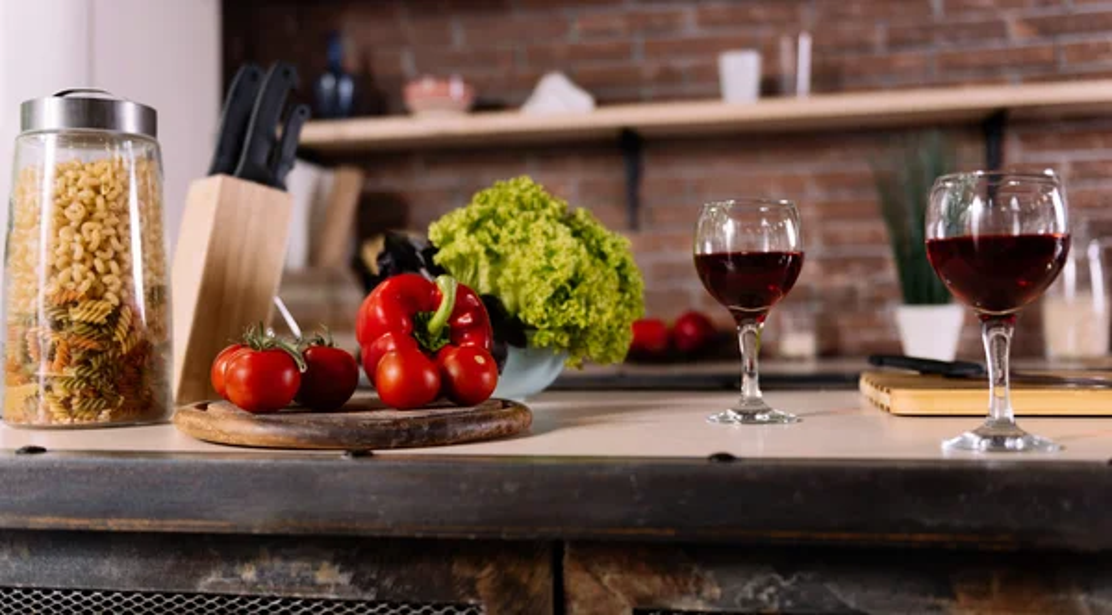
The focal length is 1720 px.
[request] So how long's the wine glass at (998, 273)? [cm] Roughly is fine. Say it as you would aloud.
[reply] seventeen centimetres
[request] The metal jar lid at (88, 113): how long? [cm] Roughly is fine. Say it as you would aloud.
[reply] nine centimetres
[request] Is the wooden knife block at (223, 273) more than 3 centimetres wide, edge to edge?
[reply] yes
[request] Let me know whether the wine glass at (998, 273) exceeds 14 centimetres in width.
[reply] no
